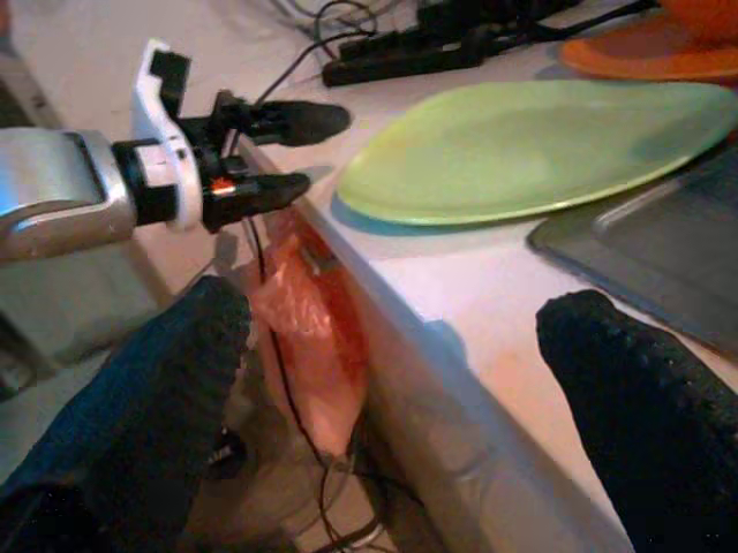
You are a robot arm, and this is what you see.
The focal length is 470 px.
Operator: Say the depth of the spot at (557, 300). Roughly is fine. Tell me briefly.
Robot: The camera is separated from the spot at (557, 300) by 10 cm.
Operator: Say the depth of the orange plastic bag at pixel (313, 334). Roughly is fine. Tell me briefly.
Robot: The camera is separated from the orange plastic bag at pixel (313, 334) by 50 cm.
Operator: Say the depth of the spot at (155, 168). Roughly is fine. Tell me briefly.
Robot: The camera is separated from the spot at (155, 168) by 26 cm.
Operator: Say the depth of the spot at (361, 35). Roughly is fine. Tell me briefly.
Robot: The camera is separated from the spot at (361, 35) by 74 cm.
Operator: Say the depth of the spot at (690, 415). Roughly is fine. Tell me briefly.
Robot: The camera is separated from the spot at (690, 415) by 6 cm.
Operator: Say the depth of the spot at (678, 409). Roughly is fine. Tell me briefly.
Robot: The camera is separated from the spot at (678, 409) by 6 cm.
